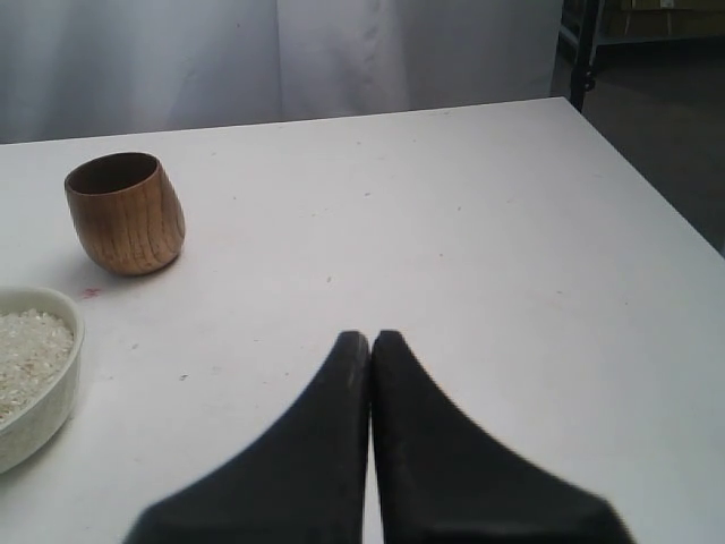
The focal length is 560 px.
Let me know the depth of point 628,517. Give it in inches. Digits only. 11.1
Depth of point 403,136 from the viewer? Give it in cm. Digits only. 64.4
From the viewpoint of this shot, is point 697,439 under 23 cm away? nope
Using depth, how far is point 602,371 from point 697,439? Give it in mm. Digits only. 62
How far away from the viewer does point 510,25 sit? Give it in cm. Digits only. 86.5
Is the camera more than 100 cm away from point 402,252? nope
